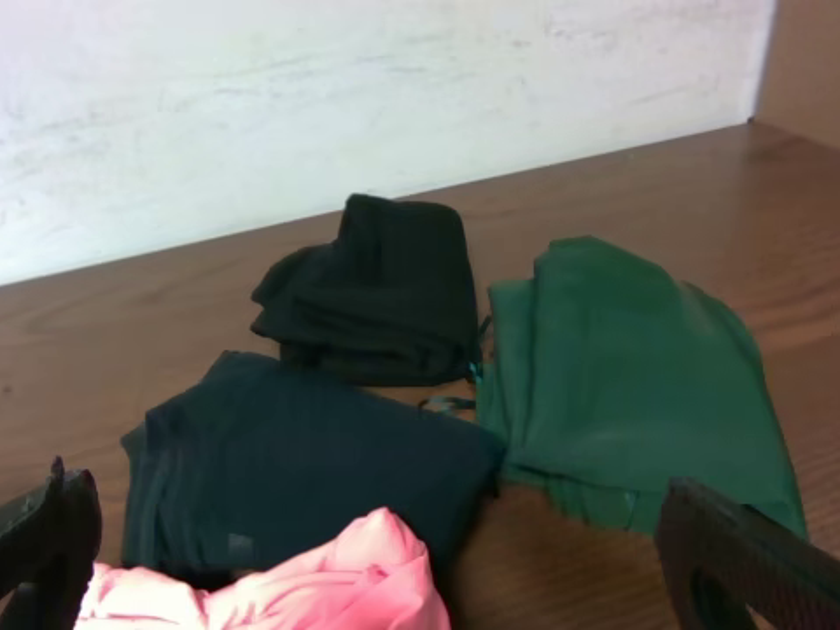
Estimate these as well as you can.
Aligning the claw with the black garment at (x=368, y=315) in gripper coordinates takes 0.3 in to the left and 2.9 in down.
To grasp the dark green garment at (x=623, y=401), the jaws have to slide right.
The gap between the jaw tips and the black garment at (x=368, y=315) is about 9.9 in.
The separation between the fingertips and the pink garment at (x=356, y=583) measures 5.1 in.
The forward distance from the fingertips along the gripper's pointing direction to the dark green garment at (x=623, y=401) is 5.9 in.
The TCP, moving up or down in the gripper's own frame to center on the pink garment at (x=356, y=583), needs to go 4.1 in down.
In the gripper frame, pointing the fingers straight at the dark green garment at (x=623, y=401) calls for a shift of 4.5 in to the right and 3.0 in down.
